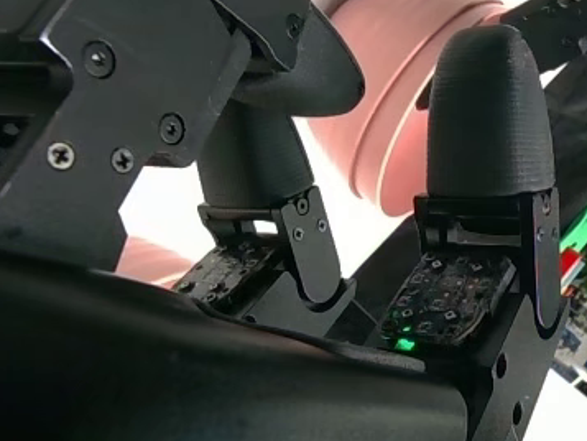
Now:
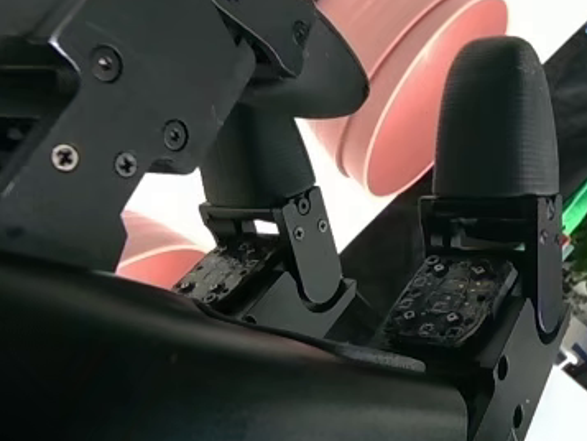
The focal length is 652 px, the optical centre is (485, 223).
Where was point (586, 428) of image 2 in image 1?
out of view
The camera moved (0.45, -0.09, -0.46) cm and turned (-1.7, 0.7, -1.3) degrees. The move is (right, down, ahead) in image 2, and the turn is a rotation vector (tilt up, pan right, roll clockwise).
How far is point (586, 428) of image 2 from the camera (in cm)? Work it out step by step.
Same point in image 1: out of view, so can't triangulate
Depth ≈ 206.8 cm
